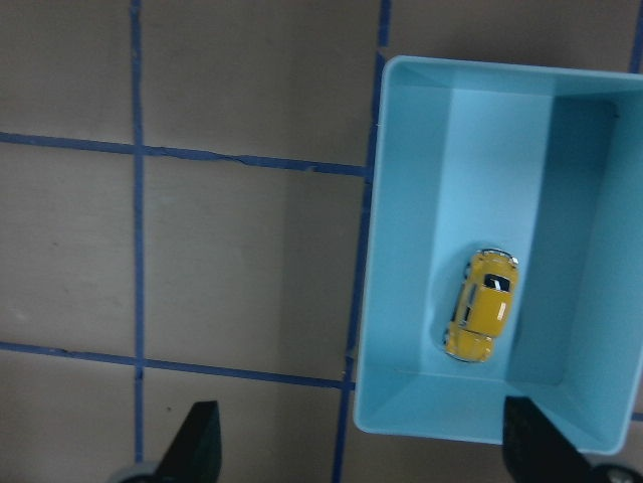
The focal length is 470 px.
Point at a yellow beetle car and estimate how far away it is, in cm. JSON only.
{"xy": [483, 307], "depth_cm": 45.0}
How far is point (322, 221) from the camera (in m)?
0.486
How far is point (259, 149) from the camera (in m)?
0.474
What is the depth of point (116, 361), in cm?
54.0
